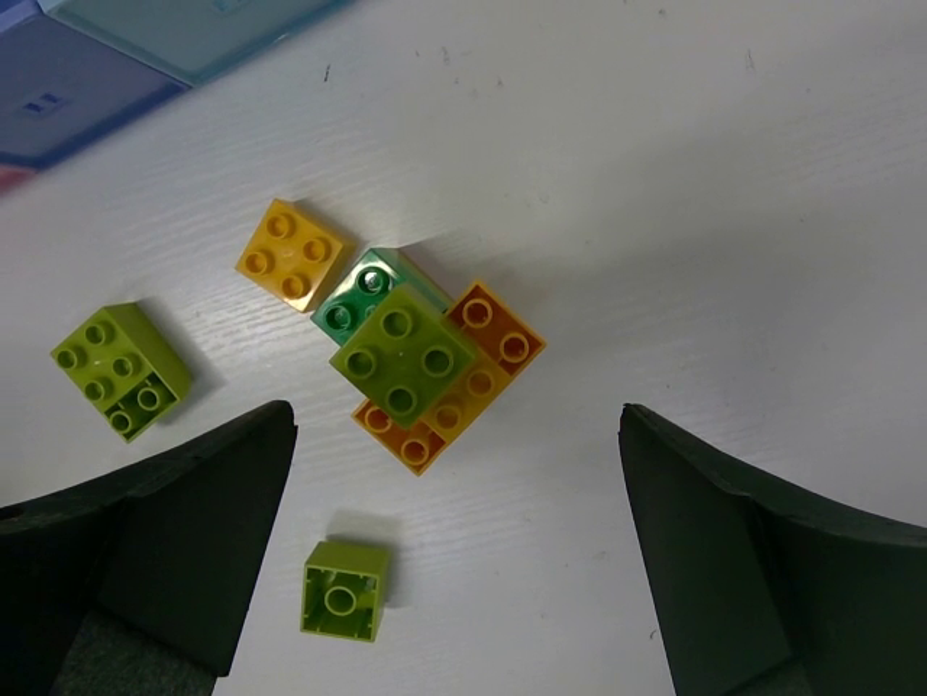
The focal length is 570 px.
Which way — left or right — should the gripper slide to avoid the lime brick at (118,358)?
right
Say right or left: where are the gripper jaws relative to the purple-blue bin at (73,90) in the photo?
right
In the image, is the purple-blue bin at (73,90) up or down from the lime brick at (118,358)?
up
